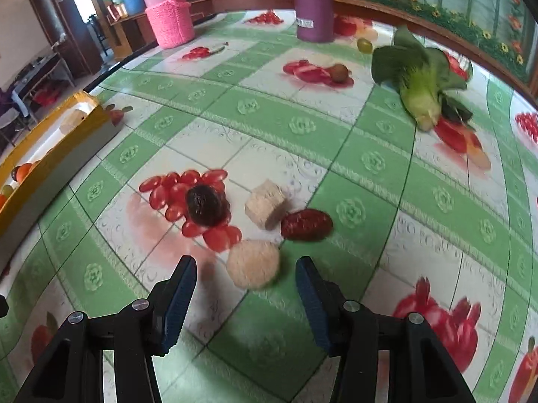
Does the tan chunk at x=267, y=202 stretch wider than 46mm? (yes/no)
No.
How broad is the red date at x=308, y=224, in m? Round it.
0.02m.
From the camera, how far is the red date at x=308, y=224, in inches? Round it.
5in.
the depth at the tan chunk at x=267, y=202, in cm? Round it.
13cm.
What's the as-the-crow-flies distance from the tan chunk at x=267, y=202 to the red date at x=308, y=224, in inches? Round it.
1in.
